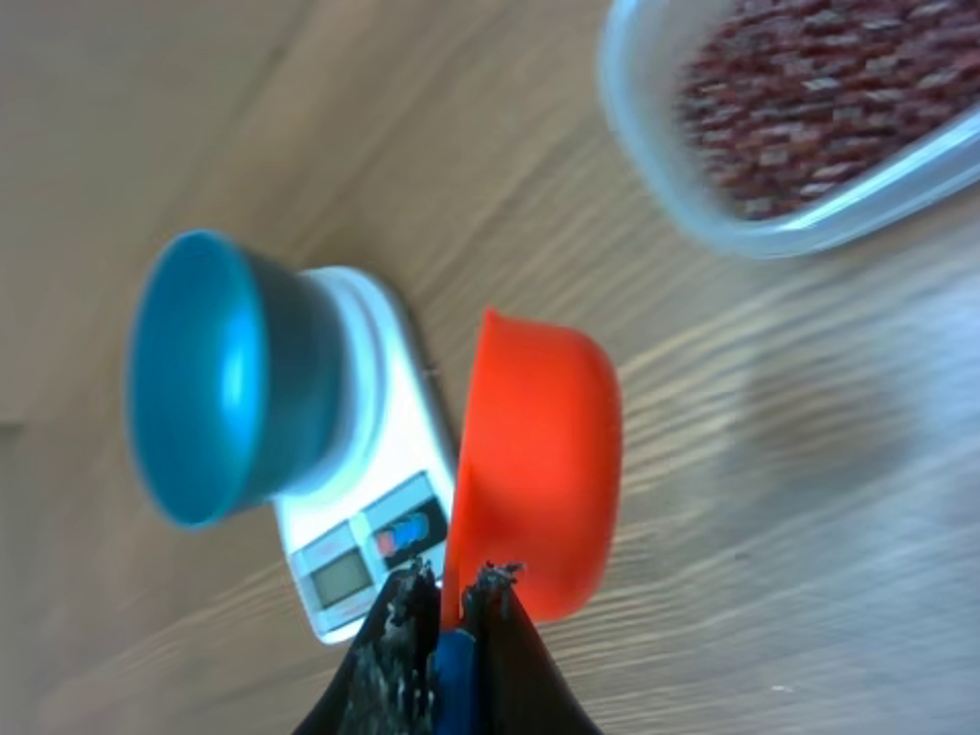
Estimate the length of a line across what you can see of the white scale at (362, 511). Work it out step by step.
True span ~ 21.0 cm
Edge pixels: (347, 640), (387, 295)
Span in the image = sqrt((387 - 347)**2 + (640 - 295)**2) = 347 px
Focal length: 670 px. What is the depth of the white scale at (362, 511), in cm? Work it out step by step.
Distance from the camera = focal length * true span / span in the image = 670 * 21.0 / 347 = 40.5 cm
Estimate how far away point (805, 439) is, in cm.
24.8
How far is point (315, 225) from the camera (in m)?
0.475
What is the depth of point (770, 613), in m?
0.253
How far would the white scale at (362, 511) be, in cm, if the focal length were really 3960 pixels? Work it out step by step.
Distance from the camera = focal length * true span / span in the image = 3960 * 21.0 / 347 = 239.7 cm
